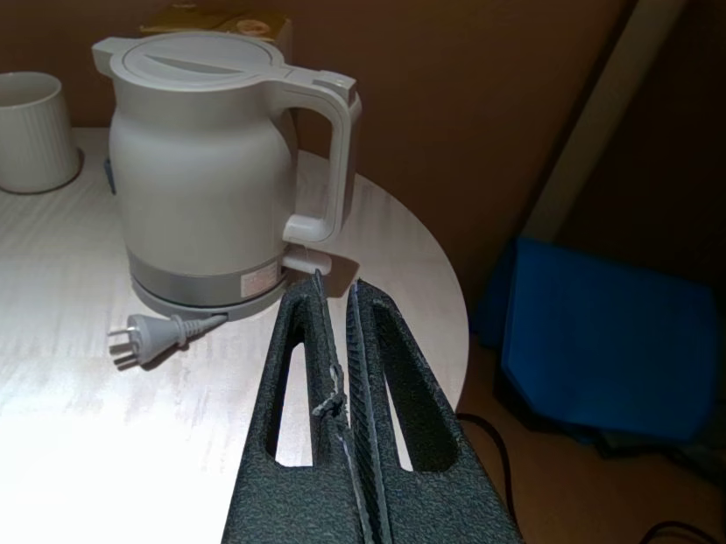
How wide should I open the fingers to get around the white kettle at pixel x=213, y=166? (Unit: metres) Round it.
Somewhere near 0.17 metres.
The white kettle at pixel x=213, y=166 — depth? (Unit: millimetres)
Close to 361 millimetres.
